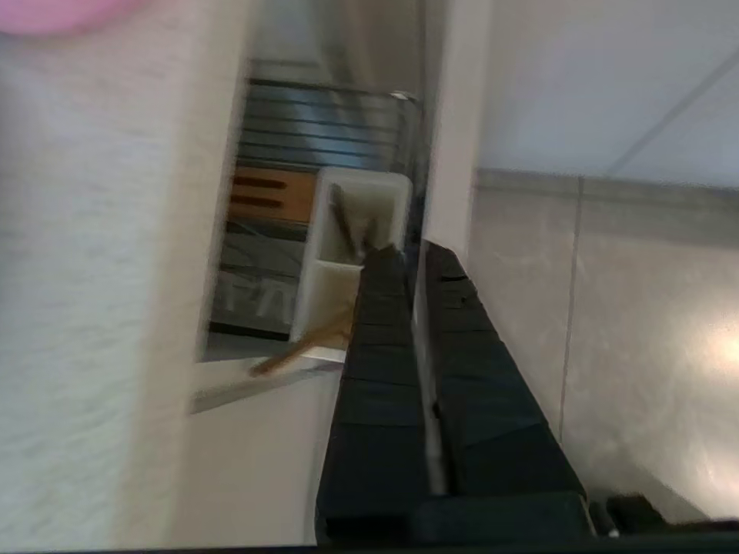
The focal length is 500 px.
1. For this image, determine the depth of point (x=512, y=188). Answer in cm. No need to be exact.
Its depth is about 95 cm.
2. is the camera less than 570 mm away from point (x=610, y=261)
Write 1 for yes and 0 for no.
0
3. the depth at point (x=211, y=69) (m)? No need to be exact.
0.19 m or so.
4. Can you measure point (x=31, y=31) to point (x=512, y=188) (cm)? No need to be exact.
87 cm or so.
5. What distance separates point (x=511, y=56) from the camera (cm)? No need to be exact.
It's 52 cm away.
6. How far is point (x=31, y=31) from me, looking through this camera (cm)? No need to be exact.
Somewhere near 17 cm.
